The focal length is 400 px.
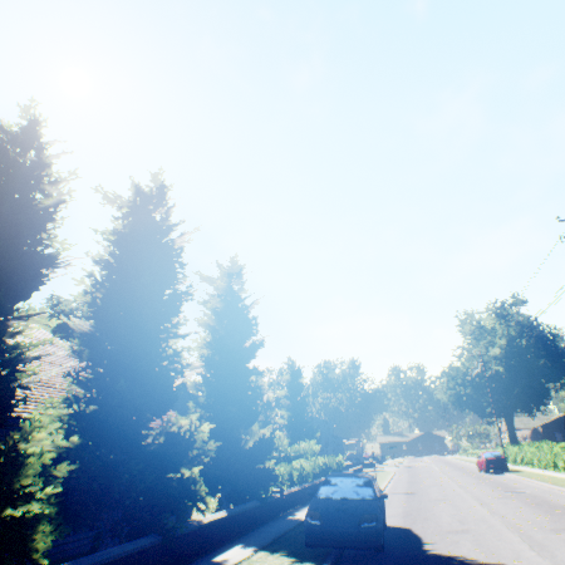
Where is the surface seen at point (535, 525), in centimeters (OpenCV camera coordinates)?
(743, 711, 1162)

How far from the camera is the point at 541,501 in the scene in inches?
633

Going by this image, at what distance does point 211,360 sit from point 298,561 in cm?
836

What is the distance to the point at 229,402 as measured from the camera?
1568 centimetres

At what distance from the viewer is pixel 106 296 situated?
35.7ft

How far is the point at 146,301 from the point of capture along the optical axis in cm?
1130

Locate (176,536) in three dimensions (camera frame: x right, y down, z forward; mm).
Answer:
(-2399, 5806, 9485)

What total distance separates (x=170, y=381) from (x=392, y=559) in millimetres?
6612

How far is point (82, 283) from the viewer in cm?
1096

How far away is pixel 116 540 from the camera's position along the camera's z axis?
981 centimetres

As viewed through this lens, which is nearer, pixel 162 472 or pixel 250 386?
pixel 162 472

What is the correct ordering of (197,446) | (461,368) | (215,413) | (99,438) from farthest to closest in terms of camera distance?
1. (461,368)
2. (215,413)
3. (99,438)
4. (197,446)

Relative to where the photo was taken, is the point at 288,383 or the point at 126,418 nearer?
the point at 126,418

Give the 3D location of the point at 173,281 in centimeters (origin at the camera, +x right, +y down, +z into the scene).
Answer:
(-322, -3, 1221)

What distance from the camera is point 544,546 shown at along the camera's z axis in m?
9.23

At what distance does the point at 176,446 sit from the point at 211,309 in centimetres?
828

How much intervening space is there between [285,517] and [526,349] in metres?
59.9

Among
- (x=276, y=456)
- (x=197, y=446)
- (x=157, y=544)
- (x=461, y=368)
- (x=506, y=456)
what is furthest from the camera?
(x=461, y=368)

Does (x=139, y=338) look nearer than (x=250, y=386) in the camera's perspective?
Yes

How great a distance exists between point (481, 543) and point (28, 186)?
13.0m

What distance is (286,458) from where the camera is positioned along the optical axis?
1204 inches

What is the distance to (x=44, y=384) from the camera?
42.3 ft

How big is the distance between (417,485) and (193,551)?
20.8m
